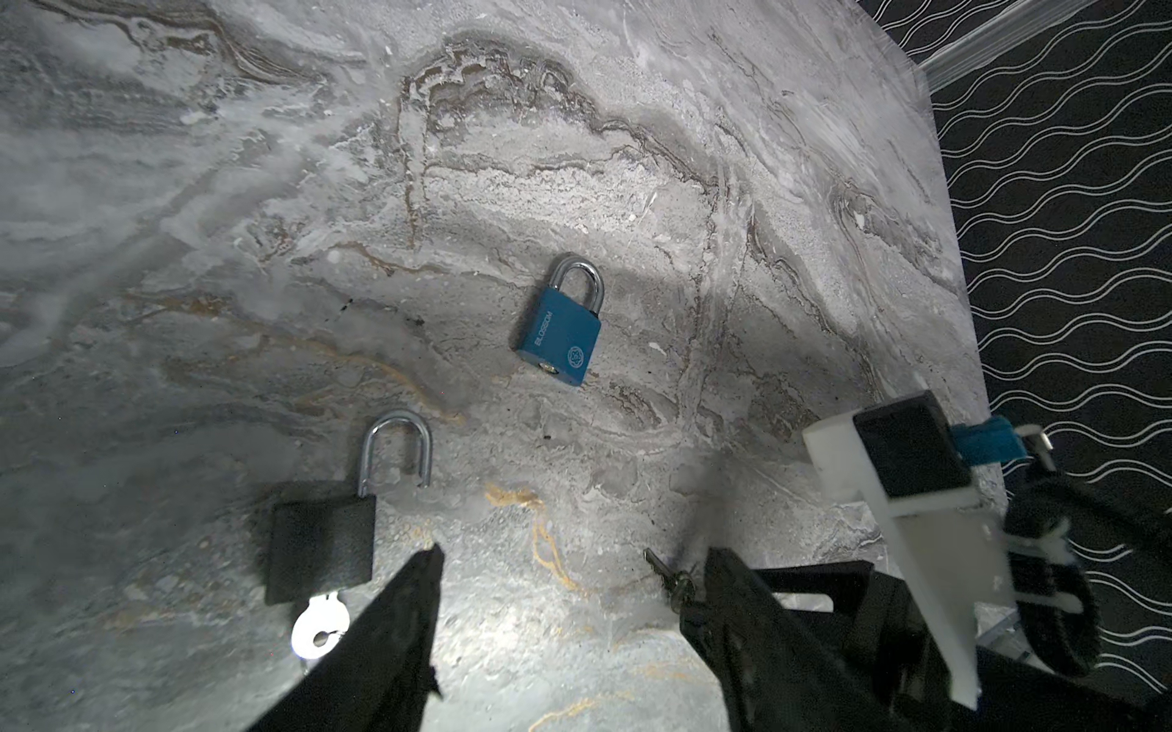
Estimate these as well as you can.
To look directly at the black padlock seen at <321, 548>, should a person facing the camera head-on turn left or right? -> right
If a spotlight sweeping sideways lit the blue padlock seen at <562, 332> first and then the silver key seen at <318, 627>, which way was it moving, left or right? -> left
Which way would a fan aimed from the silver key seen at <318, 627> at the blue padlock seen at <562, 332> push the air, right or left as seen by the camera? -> right
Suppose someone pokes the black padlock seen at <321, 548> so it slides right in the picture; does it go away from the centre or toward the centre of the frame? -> toward the centre
